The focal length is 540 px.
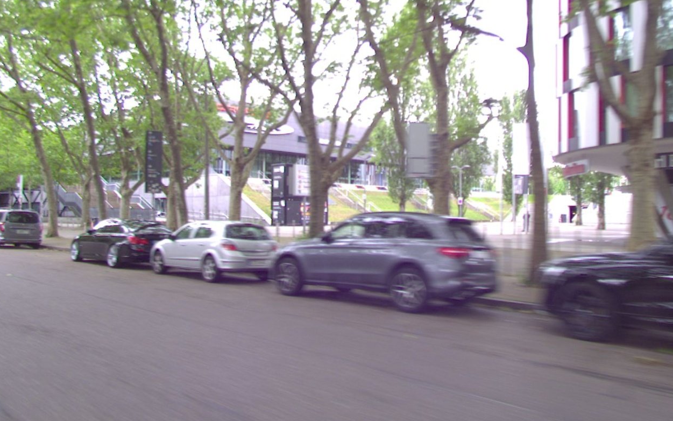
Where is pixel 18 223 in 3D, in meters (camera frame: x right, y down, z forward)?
(-14.60, 0.57, 25.94)

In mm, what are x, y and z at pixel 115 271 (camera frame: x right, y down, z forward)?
(-5874, 1582, 14891)

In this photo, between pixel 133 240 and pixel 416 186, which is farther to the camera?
pixel 416 186

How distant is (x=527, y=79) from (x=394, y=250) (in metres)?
4.31

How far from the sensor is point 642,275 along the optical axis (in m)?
6.21

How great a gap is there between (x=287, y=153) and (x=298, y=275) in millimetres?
68484

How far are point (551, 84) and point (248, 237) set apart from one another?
2498cm

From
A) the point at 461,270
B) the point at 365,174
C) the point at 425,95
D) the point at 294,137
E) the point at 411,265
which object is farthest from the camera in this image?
the point at 294,137

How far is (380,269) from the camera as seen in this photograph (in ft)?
29.6

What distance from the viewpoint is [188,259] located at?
1338 centimetres

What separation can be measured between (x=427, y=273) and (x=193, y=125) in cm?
3571

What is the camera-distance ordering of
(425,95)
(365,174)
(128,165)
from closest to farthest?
(128,165)
(365,174)
(425,95)

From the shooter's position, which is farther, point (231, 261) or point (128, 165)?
point (128, 165)

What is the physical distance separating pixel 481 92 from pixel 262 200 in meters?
47.2

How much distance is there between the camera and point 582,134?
25.5 meters

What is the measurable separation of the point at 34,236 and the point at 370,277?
22.6 m

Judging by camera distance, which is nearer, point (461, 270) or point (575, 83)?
point (461, 270)

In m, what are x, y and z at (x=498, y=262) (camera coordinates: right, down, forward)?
(2.84, 0.89, 9.21)

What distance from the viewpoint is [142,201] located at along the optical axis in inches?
2736

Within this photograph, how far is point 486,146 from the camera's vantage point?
20877 millimetres

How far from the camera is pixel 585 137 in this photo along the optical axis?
25.2 meters

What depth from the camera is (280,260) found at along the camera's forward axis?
1081 cm

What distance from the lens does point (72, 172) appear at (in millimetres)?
54959
